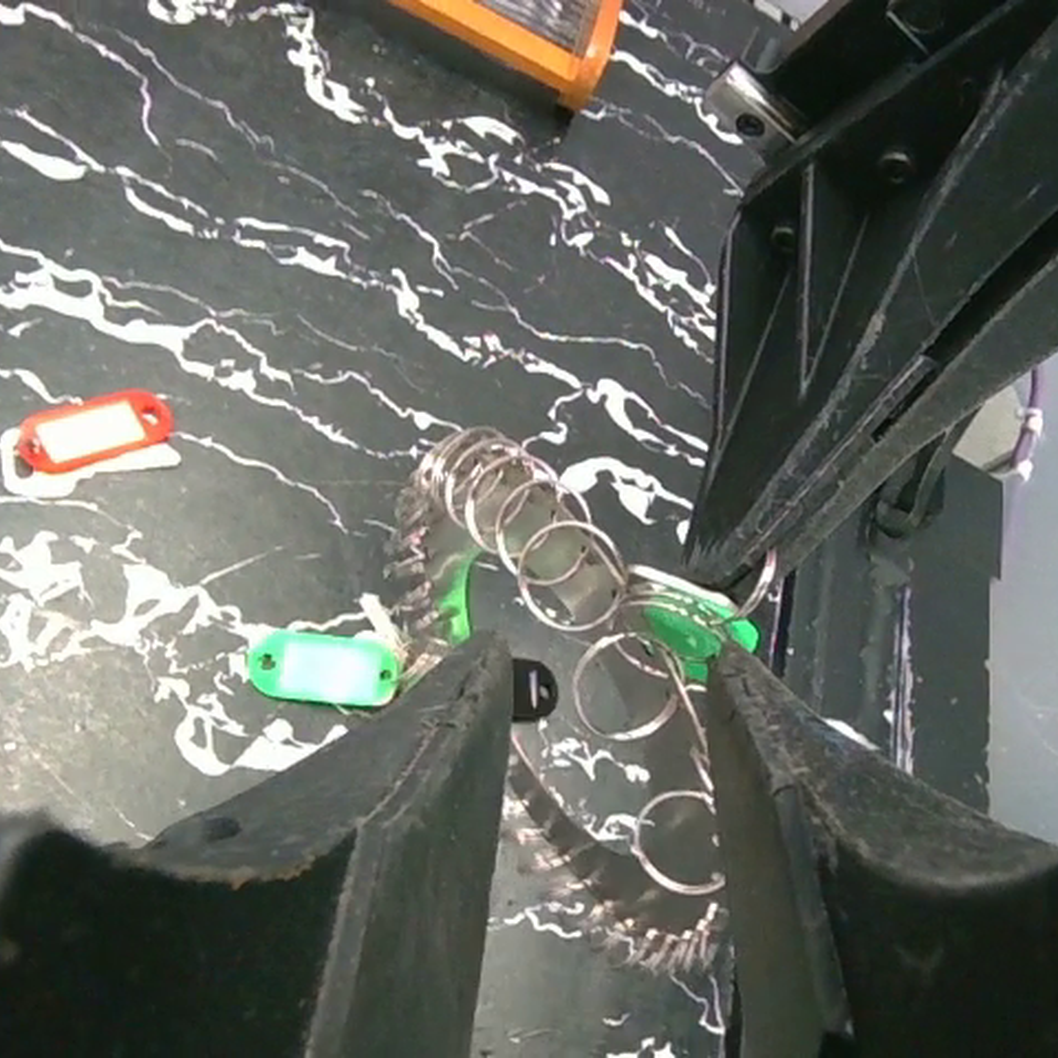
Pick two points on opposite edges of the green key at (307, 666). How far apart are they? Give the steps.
True span ≈ 5.0 cm
Endpoints: (247, 660), (396, 677)
Span in pixels = sqrt((396 - 247)^2 + (677 - 660)^2) = 150 px
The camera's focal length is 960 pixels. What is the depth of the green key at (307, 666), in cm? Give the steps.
Depth = focal length * true span / span in pixels = 960 * 5.0 / 150 = 32.0 cm
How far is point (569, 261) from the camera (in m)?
0.45
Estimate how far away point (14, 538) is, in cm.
30.0
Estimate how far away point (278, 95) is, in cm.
41.0
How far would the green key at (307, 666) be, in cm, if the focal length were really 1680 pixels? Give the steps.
Depth = focal length * true span / span in pixels = 1680 * 5.0 / 150 = 56.0 cm
